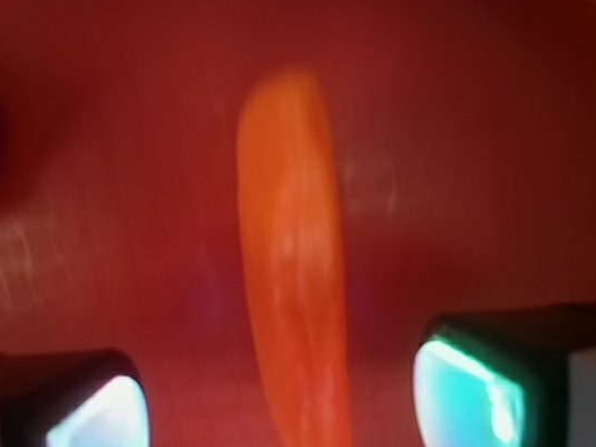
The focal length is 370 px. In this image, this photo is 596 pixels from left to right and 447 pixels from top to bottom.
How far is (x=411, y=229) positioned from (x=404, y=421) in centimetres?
5.0

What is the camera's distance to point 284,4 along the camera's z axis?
77mm

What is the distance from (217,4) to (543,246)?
93mm

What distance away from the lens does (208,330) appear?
8.5 cm

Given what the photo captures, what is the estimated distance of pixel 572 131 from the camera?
0.09 meters

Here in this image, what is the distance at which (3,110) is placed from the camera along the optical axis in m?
0.08

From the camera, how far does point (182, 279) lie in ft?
0.27

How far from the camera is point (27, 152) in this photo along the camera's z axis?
3.04 inches

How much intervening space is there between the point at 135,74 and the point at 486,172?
81mm

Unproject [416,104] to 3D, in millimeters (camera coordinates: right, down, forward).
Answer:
(26, -26, 82)

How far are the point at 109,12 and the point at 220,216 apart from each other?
50 millimetres

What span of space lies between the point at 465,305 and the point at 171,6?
95mm

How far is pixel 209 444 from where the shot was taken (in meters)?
0.09

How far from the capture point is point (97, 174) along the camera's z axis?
3.11 inches

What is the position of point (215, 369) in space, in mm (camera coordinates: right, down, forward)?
(-20, 35, 86)

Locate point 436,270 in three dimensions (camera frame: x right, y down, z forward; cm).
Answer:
(3.3, 1.1, 8.6)

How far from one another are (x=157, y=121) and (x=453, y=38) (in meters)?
0.07

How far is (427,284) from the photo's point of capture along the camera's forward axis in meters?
0.09
